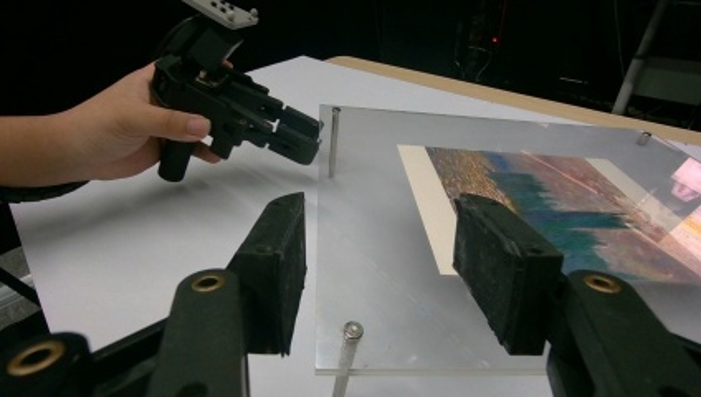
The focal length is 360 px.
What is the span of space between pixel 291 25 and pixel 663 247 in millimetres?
1370

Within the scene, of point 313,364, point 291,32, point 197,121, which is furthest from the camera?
point 291,32

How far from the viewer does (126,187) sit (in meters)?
0.365

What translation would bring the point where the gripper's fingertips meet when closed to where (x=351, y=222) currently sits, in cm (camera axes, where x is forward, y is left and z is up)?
(8.1, 0.8, -0.7)

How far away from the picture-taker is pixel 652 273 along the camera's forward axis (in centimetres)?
18.3

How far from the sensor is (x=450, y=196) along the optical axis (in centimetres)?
22.2

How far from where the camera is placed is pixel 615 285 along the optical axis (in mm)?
65

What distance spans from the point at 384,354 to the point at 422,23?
1.829 m

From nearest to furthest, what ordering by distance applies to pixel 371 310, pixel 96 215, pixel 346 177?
pixel 371 310 < pixel 346 177 < pixel 96 215

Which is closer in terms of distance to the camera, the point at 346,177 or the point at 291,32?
the point at 346,177

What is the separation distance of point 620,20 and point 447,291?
196.1 cm

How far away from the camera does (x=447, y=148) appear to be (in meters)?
0.278

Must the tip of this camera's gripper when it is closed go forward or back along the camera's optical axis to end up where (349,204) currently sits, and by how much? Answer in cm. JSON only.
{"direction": "forward", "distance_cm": 9.4}

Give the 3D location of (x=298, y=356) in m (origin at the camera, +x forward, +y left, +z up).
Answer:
(0.206, 0.030, -0.091)

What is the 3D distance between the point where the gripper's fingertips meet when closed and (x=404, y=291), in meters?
0.058

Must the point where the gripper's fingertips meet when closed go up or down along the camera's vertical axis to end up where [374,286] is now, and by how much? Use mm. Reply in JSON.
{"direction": "down", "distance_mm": 33}

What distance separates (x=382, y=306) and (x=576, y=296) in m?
0.095

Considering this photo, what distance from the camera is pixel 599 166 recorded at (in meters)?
0.279

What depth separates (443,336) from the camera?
0.140 m

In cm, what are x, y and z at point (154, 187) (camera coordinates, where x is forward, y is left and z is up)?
(36.2, 19.7, 1.0)

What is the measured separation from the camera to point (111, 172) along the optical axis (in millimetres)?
300

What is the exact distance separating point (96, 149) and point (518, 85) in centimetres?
214.0

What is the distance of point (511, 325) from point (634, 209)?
0.218 metres

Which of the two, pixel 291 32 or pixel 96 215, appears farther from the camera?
pixel 291 32

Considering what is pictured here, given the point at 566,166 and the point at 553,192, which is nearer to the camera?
the point at 553,192

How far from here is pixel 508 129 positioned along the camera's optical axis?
1.073ft

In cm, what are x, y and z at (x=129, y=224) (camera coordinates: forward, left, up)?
(31.7, 19.5, -2.3)
